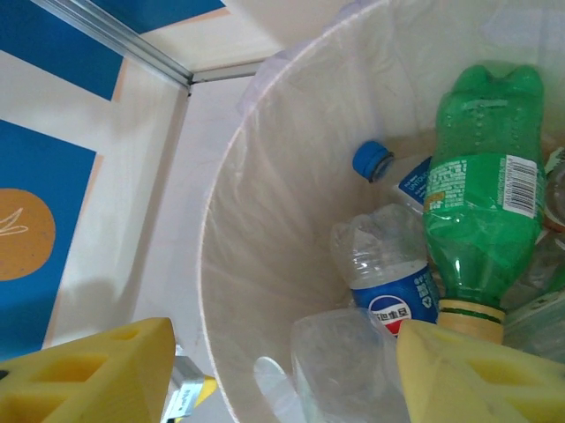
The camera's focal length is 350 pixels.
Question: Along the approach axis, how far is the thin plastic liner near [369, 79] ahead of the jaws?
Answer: The thin plastic liner near [369, 79]: 175 millimetres.

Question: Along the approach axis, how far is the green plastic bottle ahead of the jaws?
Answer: The green plastic bottle: 88 millimetres.

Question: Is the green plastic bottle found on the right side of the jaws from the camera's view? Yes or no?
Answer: Yes.

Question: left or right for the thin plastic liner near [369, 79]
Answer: Confirmed: right.

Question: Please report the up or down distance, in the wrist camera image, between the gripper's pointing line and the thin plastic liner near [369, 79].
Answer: You need 48 millimetres up.

